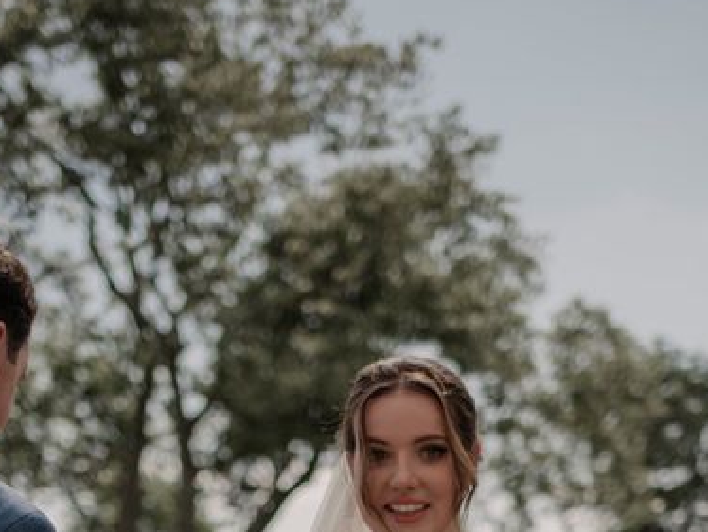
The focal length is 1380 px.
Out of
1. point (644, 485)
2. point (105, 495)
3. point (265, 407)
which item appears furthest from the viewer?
point (644, 485)

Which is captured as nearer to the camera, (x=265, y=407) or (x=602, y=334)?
(x=265, y=407)

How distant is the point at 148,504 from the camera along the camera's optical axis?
63941mm

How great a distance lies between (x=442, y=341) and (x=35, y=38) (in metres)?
9.22

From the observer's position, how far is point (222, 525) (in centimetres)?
2708

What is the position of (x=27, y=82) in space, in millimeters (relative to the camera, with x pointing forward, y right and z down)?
(24106, -5736, -3226)

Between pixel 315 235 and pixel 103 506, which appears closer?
pixel 315 235

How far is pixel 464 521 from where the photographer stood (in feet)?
13.6

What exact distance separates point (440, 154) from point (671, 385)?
52.5 metres

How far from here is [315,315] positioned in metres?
25.1

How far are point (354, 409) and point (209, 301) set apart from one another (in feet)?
72.4

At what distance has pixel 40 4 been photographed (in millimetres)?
24057

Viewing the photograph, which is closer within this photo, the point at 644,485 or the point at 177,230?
the point at 177,230

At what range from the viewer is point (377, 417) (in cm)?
380

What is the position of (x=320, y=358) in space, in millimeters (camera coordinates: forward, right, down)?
(24115, -581, 1627)

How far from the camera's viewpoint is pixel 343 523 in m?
4.54

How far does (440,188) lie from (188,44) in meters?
5.73

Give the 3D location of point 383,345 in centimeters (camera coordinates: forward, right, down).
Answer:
(2514, 53, 145)

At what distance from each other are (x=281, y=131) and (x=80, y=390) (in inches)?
273

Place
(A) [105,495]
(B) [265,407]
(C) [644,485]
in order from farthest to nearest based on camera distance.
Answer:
1. (C) [644,485]
2. (A) [105,495]
3. (B) [265,407]

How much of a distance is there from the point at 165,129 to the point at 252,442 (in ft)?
19.3

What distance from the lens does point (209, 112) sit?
24.6 metres

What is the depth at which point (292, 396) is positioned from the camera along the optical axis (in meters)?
24.2
